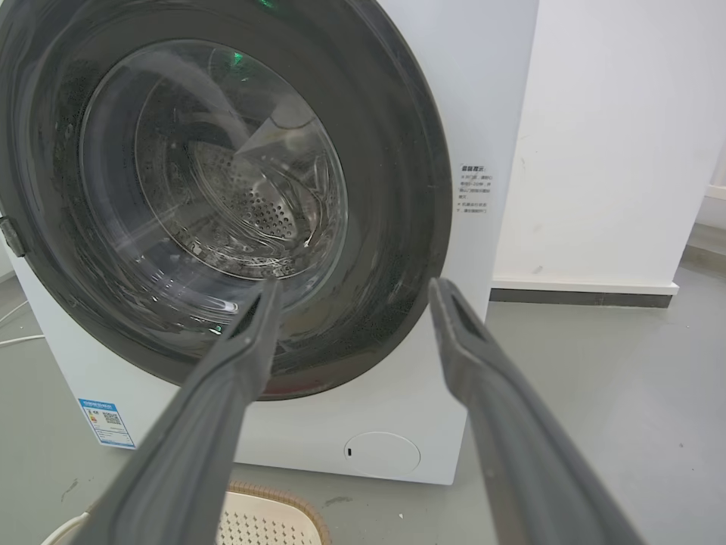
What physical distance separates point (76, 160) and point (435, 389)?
1.651 ft

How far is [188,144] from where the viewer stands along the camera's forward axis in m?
0.42

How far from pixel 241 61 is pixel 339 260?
0.680 ft

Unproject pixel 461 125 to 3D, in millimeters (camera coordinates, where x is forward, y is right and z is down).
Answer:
(338, 88, -132)

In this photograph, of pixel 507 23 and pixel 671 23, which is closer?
pixel 507 23

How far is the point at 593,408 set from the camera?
2.522ft

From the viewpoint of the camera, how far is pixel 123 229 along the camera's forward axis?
1.483 ft

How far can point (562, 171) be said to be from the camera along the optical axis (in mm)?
934

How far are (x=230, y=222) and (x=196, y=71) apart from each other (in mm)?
172

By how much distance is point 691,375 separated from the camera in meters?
0.84

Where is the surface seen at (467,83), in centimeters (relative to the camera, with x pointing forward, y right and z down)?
(32.2, 8.9, -16.2)

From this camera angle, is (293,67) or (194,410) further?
(293,67)

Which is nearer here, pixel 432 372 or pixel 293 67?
pixel 293 67

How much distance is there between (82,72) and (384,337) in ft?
1.30

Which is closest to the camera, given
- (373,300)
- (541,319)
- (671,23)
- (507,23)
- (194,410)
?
(194,410)

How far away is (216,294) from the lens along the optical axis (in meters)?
0.48

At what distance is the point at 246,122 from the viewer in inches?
15.24

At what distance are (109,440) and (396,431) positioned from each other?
514 mm

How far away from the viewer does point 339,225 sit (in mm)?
390

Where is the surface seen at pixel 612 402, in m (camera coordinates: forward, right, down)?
(0.779, 0.509, 0.264)

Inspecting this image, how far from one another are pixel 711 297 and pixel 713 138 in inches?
19.83

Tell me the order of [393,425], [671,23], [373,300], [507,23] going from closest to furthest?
[507,23] → [373,300] → [393,425] → [671,23]

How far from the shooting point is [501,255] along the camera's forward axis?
41.74 inches
